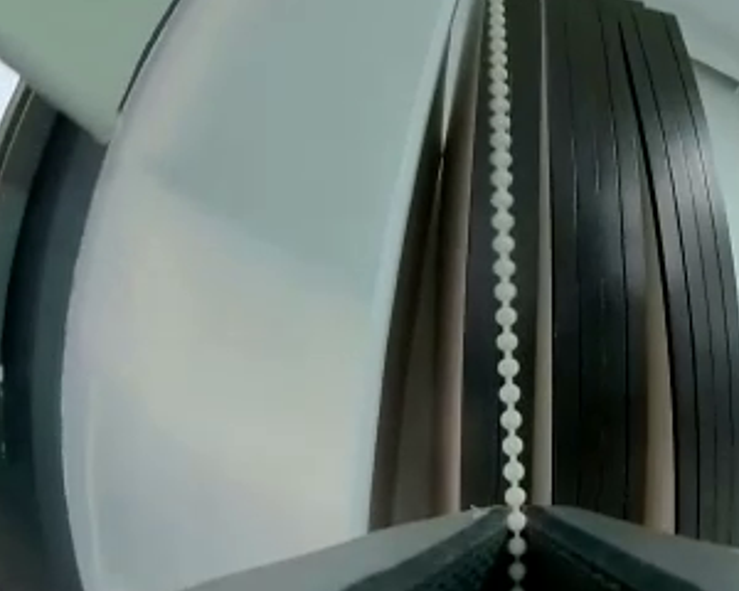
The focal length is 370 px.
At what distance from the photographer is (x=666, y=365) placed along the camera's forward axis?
1.110 ft

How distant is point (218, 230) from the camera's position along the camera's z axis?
11.10 inches

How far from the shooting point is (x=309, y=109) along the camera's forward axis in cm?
28.3

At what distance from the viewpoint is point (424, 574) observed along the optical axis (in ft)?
0.217

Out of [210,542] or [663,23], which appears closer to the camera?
[210,542]

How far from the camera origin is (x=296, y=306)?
262 millimetres

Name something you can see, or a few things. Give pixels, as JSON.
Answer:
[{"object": "chain", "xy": [503, 198]}]

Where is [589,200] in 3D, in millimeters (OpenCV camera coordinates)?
(244, -117, 370)

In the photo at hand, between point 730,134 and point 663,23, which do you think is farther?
point 730,134

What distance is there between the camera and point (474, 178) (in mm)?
295

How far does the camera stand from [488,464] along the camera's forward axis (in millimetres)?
260

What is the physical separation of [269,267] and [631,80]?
1.717ft

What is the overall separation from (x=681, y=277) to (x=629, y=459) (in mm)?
241

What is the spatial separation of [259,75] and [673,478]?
612mm

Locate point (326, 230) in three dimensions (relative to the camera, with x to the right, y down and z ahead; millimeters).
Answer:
(-30, -45, 266)

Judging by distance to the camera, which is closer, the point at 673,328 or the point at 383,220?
the point at 383,220

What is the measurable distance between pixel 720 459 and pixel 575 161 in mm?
441

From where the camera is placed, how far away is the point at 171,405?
272 mm
